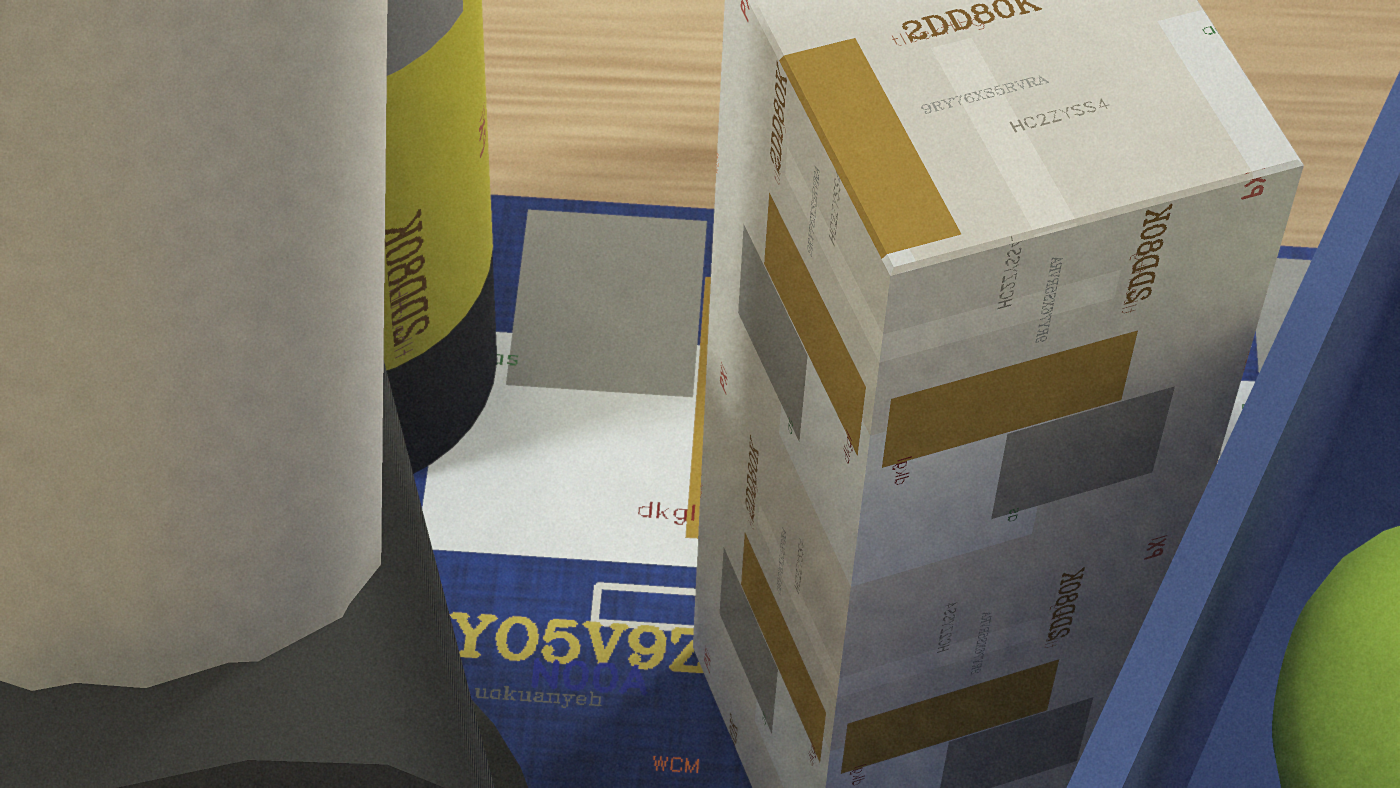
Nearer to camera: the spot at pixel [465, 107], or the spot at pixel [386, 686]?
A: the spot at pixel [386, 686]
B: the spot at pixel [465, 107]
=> A
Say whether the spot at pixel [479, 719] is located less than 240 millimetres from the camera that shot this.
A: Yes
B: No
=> B
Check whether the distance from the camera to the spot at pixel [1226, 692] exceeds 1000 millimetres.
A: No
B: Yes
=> A
